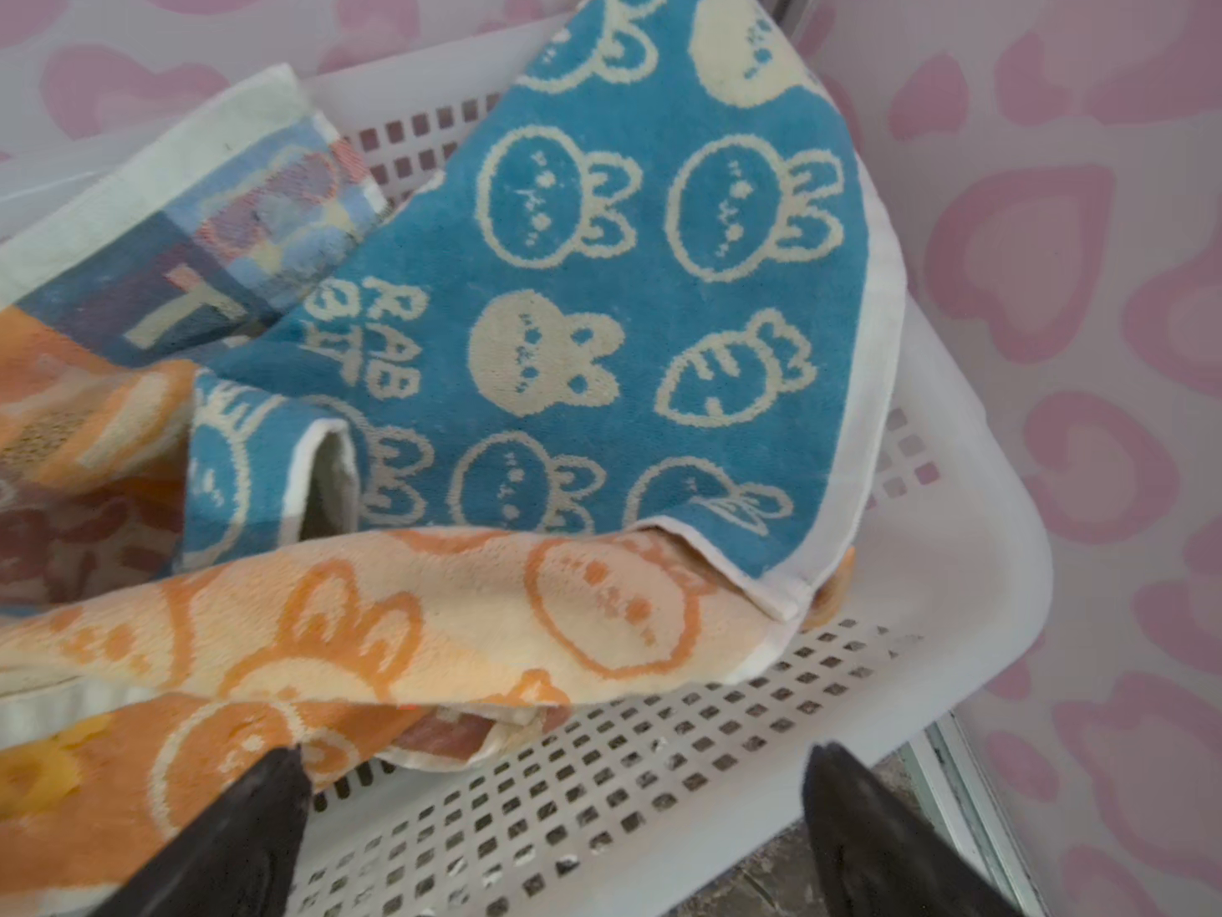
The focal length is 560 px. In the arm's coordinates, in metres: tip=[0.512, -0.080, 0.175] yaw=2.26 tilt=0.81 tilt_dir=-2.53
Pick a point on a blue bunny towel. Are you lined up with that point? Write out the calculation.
Blue bunny towel: pixel (623, 300)
Where the gripper would land if lowered straight down: (518, 716)
Error right in the image ≈ 0.040 m
Error up in the image ≈ 0.152 m
Image right, in the arm's axes = (cos(yaw), sin(yaw)) = (cos(2.26), sin(2.26)) = (-0.636, 0.772)
Image up, in the arm's axes = (-sin(yaw), cos(yaw)) = (-0.772, -0.636)
Move = error right · image right + error up · image up = 0.040 · (-0.636, 0.772) + 0.152 · (-0.772, -0.636) = (-0.143, -0.066) m
Goal = tip + move = (0.512, -0.080) + (-0.143, -0.066) = (0.369, -0.146) m
Length of the move = √((-0.143)² + (-0.066)²) = 0.157 m
Lined up (within 0.02 m)? 0.157 ≥ 0.02, so no
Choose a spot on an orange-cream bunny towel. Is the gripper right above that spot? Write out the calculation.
Orange-cream bunny towel: pixel (449, 624)
Where the gripper would land if lowered straight down: (518, 716)
Error right in the image ≈ -0.023 m
Error up in the image ≈ 0.028 m
Image right, in the arm's axes = (cos(yaw), sin(yaw)) = (cos(2.26), sin(2.26)) = (-0.636, 0.772)
Image up, in the arm's axes = (-sin(yaw), cos(yaw)) = (-0.772, -0.636)
Move = error right · image right + error up · image up = -0.023 · (-0.636, 0.772) + 0.028 · (-0.772, -0.636) = (-0.007, -0.036) m
Goal = tip + move = (0.512, -0.080) + (-0.007, -0.036) = (0.505, -0.116) m
Length of the move = √((-0.007)² + (-0.036)²) = 0.037 m
Lined up (within 0.02 m)? 0.037 ≥ 0.02, so no
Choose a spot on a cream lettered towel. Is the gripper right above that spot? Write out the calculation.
Cream lettered towel: pixel (170, 300)
Where the gripper would land if lowered straight down: (518, 716)
Error right in the image ≈ -0.137 m
Error up in the image ≈ 0.142 m
Image right, in the arm's axes = (cos(yaw), sin(yaw)) = (cos(2.26), sin(2.26)) = (-0.636, 0.772)
Image up, in the arm's axes = (-sin(yaw), cos(yaw)) = (-0.772, -0.636)
Move = error right · image right + error up · image up = -0.137 · (-0.636, 0.772) + 0.142 · (-0.772, -0.636) = (-0.022, -0.196) m
Goal = tip + move = (0.512, -0.080) + (-0.022, -0.196) = (0.490, -0.276) m
Length of the move = √((-0.022)² + (-0.196)²) = 0.197 m
Lined up (within 0.02 m)? 0.197 ≥ 0.02, so no
